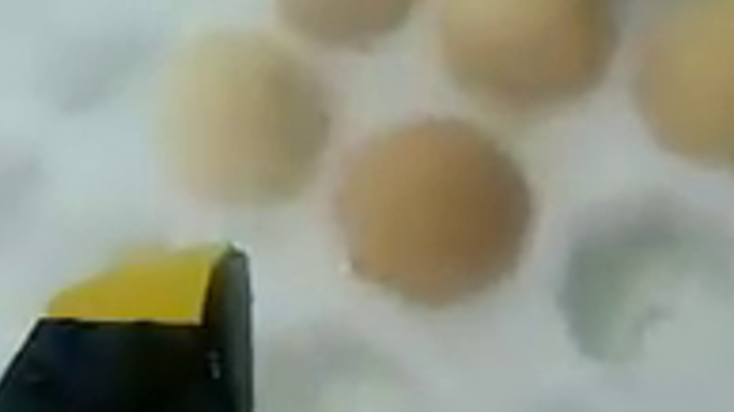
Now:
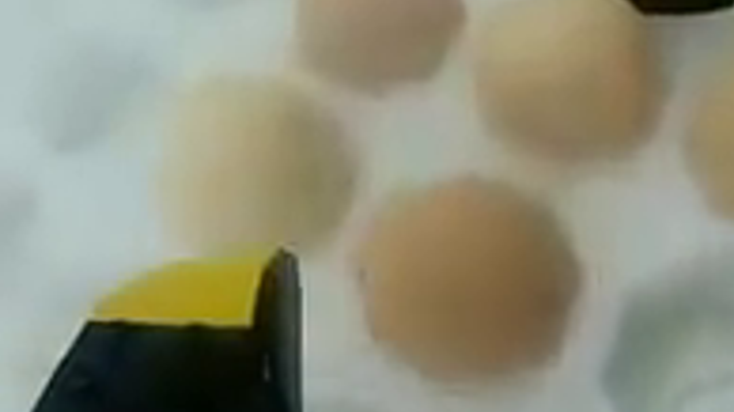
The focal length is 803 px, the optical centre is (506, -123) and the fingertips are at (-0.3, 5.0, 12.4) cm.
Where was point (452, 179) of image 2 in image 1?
[420, 122]
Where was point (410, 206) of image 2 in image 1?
[383, 147]
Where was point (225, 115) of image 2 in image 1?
[215, 72]
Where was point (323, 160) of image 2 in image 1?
[302, 113]
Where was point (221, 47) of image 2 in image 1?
[211, 11]
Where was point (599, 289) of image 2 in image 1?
[552, 215]
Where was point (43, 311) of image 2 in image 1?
[51, 262]
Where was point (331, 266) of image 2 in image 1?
[312, 207]
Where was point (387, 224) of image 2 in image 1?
[363, 165]
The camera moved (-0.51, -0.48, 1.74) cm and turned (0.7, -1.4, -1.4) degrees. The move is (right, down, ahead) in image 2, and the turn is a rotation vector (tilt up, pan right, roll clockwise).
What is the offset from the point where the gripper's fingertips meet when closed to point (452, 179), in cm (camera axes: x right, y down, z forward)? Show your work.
Same point in image 1: (420, 122)
Lens distortion: too large to triangulate
Depth by eye ≈ 14.5 cm
Right of the camera ≈ -1.0 cm
Down from the camera ≈ 5.8 cm
Offset = (right, down, depth) - fingertips = (-1.0, 5.8, 14.5) - (-0.3, 5.0, 12.4) = (-0.7, 0.8, 2.1) cm
If I closed now, would that point be between the fingertips? no
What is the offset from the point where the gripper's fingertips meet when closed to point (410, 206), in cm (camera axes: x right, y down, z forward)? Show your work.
Same point in image 1: (383, 147)
Lens distortion: too large to triangulate
Depth by eye ≈ 13.8 cm
Right of the camera ≈ -1.8 cm
Down from the camera ≈ 6.0 cm
Offset = (right, down, depth) - fingertips = (-1.8, 6.0, 13.8) - (-0.3, 5.0, 12.4) = (-1.5, 1.0, 1.4) cm
If I closed now, would that point be between the fingertips? maybe
